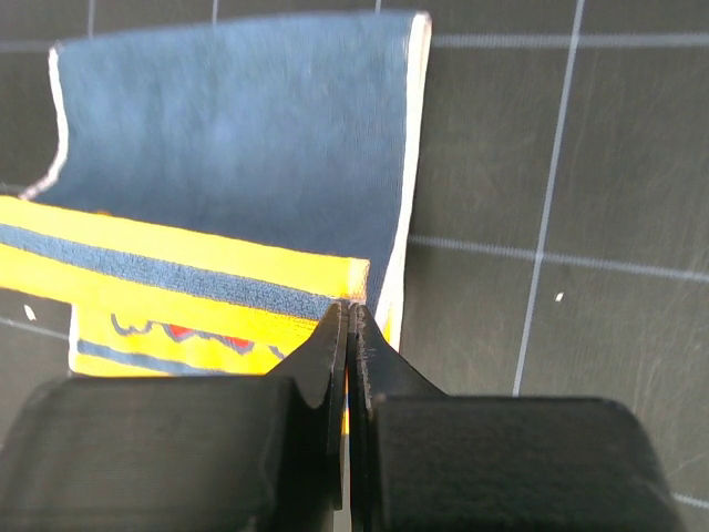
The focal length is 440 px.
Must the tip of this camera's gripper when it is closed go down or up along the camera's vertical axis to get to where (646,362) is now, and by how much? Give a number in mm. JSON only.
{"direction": "down", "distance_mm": 30}

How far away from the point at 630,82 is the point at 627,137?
26 millimetres

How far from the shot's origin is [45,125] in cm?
32.5

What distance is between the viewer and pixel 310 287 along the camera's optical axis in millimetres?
156

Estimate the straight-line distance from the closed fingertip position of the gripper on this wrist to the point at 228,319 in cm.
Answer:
5.5

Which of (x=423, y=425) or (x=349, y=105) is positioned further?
(x=349, y=105)

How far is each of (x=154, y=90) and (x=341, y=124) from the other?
14.0 cm

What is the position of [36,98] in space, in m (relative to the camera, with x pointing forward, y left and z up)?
(0.327, 0.244, 0.127)

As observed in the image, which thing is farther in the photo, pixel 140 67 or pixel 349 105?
pixel 140 67

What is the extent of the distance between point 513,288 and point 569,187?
0.191 feet

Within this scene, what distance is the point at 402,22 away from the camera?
229 mm

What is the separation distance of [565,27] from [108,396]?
254mm

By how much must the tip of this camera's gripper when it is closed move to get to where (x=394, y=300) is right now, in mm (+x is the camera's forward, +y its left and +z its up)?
(92, -24, -2)

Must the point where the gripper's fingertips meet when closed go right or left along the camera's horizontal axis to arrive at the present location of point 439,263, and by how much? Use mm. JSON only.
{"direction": "right", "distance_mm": 49}

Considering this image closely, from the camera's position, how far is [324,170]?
0.25 meters

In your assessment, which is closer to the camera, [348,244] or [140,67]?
[348,244]

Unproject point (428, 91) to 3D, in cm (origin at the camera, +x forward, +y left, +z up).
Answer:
(23.7, -3.9, 9.5)

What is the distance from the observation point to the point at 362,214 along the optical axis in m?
0.25

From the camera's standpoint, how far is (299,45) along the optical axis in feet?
0.84

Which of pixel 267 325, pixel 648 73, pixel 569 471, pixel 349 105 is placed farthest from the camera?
pixel 349 105

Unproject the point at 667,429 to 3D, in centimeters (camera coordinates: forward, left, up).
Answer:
(21.0, -15.2, -8.0)

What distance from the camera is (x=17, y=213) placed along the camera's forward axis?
202mm

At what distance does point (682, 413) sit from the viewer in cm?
20.7

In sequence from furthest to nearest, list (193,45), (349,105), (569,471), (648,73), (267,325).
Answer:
(193,45)
(349,105)
(648,73)
(267,325)
(569,471)

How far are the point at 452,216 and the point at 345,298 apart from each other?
108 mm

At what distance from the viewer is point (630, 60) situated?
0.676ft

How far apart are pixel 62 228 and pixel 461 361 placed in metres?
0.21
